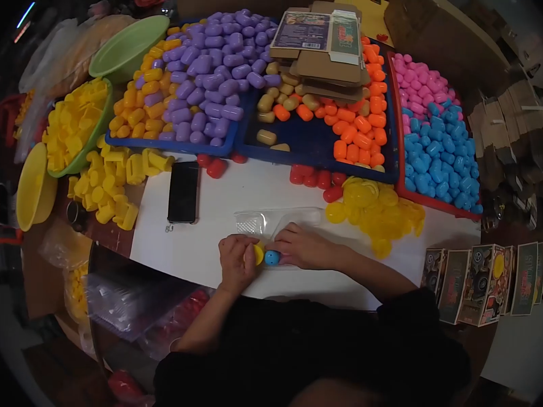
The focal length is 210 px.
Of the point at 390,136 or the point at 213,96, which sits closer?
the point at 213,96

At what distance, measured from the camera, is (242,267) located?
370 mm

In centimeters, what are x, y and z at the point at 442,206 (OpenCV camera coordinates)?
(44.1, 0.9, 40.5)

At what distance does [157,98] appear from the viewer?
0.423 m

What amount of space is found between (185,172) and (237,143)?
0.500 ft

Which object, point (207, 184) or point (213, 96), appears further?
point (207, 184)

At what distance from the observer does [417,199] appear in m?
0.421

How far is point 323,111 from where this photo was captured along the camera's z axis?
476mm

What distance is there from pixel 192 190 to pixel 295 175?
0.778 ft

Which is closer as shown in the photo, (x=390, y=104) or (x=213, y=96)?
(x=213, y=96)

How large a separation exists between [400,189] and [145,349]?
124.0cm

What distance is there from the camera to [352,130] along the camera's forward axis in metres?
0.471

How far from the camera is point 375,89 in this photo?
0.430 m

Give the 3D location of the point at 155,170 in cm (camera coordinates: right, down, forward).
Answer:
(-29.6, -8.2, 46.9)

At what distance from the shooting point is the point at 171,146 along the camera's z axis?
16.17 inches

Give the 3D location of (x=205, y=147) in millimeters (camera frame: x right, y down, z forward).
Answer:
(-142, -118, 420)

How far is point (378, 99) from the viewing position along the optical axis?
1.372ft

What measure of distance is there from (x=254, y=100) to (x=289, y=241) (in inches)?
12.81

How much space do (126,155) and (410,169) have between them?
713mm

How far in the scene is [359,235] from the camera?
443mm

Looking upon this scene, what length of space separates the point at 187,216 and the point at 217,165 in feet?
0.447
